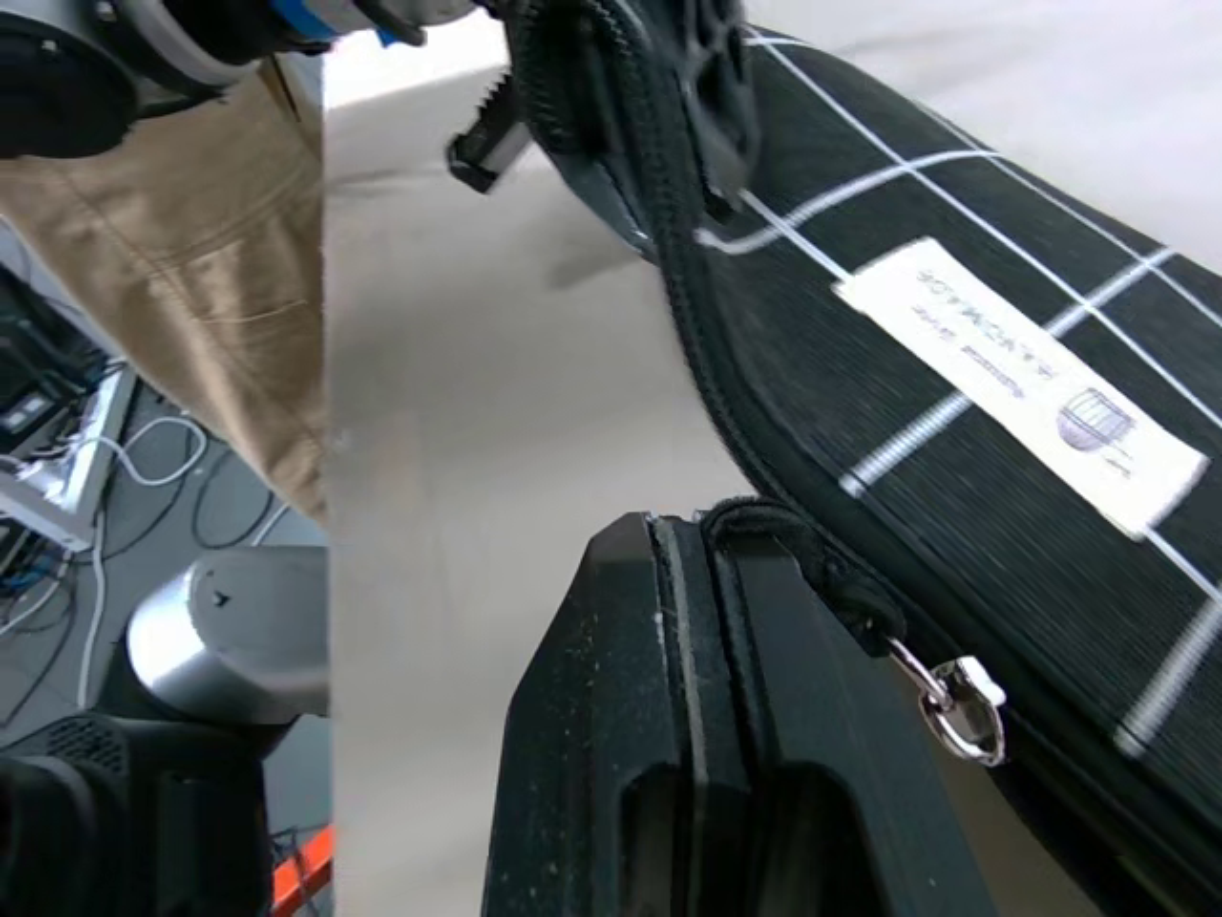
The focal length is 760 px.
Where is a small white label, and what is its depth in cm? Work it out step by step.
Position in the image: (1020, 384)
Edge pixels: (873, 261), (1177, 505)
Size in the image = sqrt((1177 - 873)^2 + (505 - 261)^2) = 390 px
Physical size: about 6.0 cm
Depth = focal length * physical size / size in the image = 760 * 6.0 / 390 = 11.7 cm
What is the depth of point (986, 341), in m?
0.124
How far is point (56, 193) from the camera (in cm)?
57.2
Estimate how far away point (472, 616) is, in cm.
17.5
